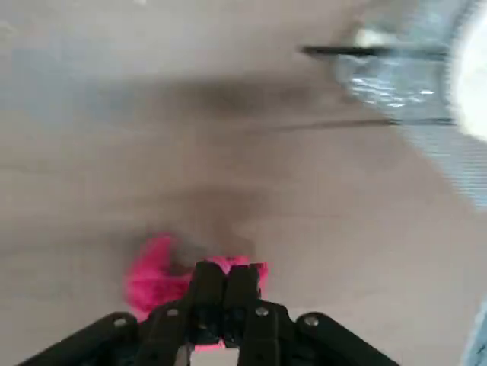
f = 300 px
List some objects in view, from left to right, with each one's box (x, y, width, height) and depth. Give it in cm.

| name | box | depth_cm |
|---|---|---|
| clear plastic bag | [336, 0, 151, 208] | 27.7 |
| white round object | [449, 0, 38, 142] | 26.5 |

